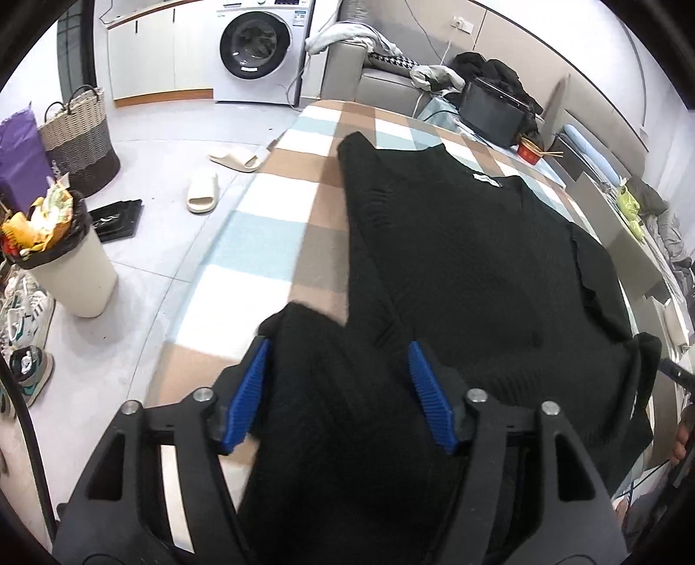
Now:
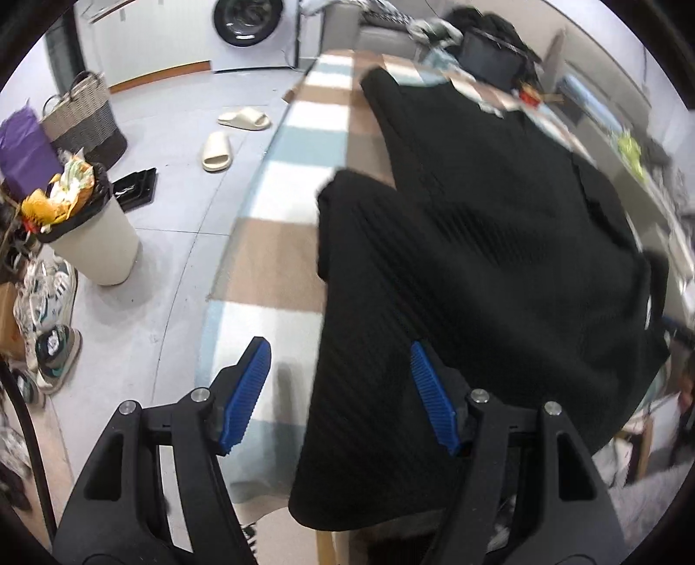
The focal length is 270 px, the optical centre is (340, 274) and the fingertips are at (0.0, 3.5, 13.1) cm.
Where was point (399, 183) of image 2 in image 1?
[353, 302]
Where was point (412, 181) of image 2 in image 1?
[371, 294]
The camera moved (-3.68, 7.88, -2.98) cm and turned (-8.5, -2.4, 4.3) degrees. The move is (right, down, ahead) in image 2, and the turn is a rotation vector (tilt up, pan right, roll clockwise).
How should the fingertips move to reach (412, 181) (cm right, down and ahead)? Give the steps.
Same point in image 1: (371, 294)
Lens distortion: too large to triangulate
Depth: about 22.6 cm
Right of the camera: about 6.4 cm
Down from the camera: about -8.4 cm
Offset = (right, down, depth) - fingertips = (6.4, -8.4, 22.6) - (0.0, 3.5, 13.1) = (6.4, -11.9, 9.5) cm
Between the fingers? no
